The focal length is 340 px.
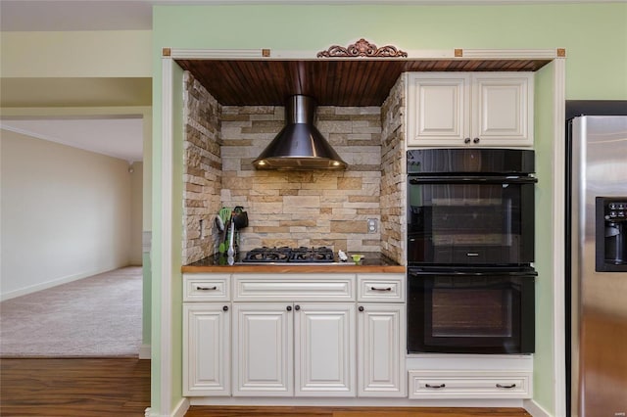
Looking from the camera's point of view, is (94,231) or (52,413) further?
(94,231)

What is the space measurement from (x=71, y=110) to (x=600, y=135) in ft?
13.5

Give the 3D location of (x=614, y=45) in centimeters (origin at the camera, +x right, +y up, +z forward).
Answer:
(178, 97, 203)

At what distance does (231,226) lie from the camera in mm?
2643

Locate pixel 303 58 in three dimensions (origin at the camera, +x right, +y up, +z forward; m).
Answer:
(-0.06, 0.88, 2.01)

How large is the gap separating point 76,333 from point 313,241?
2873mm

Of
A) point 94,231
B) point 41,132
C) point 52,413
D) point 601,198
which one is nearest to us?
point 601,198

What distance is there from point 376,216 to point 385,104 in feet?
2.98

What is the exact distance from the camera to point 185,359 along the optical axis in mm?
2150

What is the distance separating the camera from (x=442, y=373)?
2160mm

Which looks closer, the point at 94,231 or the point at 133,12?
the point at 133,12

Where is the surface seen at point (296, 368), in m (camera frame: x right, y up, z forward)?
(-0.11, -1.01, 2.17)

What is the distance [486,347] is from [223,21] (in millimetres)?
2538

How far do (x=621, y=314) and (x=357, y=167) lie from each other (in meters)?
1.90

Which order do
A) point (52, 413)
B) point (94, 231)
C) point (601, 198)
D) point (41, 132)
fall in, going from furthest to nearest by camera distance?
point (94, 231)
point (41, 132)
point (52, 413)
point (601, 198)

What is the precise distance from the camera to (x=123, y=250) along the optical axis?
830cm

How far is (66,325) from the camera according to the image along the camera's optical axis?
3.94 meters

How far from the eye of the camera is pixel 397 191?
228cm

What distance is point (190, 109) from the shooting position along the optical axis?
2.23 metres

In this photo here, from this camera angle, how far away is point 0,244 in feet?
16.8

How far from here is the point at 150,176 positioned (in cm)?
315

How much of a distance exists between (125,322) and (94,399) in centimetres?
172

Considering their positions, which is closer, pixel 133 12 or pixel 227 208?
pixel 133 12
